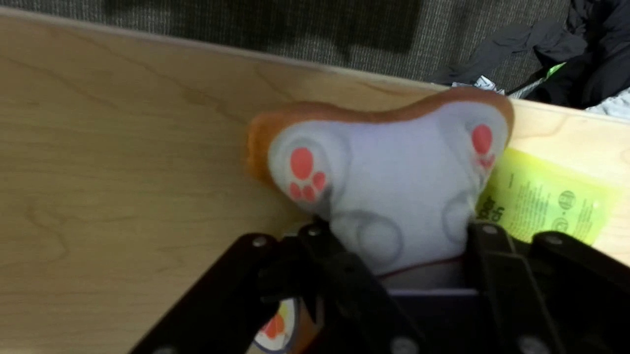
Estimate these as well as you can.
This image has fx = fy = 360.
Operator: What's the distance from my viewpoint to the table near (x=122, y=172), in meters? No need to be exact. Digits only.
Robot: 0.15
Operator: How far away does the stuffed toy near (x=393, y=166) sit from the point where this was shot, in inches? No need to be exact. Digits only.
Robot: 5
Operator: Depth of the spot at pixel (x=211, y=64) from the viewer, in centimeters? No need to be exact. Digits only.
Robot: 14
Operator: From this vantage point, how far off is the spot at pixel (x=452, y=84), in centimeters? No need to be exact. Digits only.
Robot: 101
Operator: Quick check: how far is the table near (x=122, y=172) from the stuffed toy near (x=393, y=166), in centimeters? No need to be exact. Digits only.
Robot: 11
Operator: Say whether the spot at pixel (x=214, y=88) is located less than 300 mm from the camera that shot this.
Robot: Yes
